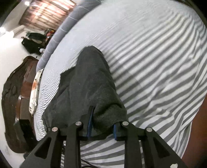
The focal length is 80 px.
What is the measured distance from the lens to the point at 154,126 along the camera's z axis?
0.093m

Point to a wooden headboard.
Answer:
(15, 90)

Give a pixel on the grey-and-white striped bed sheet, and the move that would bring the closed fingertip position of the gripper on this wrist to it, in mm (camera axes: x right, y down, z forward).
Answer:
(155,58), offset (101, -94, -5)

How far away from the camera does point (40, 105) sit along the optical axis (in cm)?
57.5

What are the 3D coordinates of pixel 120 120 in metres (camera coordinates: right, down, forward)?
(0.020, 0.038, 0.085)

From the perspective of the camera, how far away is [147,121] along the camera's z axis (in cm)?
10.3

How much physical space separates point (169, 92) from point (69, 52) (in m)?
0.475

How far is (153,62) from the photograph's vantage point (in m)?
0.125

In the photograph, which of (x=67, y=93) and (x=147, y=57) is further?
(x=67, y=93)

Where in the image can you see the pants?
(90, 84)

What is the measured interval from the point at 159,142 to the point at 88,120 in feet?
0.258

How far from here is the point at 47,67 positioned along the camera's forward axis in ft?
2.698

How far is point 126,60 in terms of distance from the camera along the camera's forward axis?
6.36 inches

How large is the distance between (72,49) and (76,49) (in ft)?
0.175

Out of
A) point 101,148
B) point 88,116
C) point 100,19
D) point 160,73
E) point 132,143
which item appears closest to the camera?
point 132,143

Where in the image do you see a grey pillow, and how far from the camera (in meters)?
(62,33), 0.769 meters

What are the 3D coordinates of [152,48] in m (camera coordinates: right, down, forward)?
(0.104, -0.083, 0.130)

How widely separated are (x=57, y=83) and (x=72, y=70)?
0.170m

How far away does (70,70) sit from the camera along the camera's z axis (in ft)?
0.898

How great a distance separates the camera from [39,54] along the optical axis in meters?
1.673

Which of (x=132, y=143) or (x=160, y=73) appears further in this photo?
(x=160, y=73)
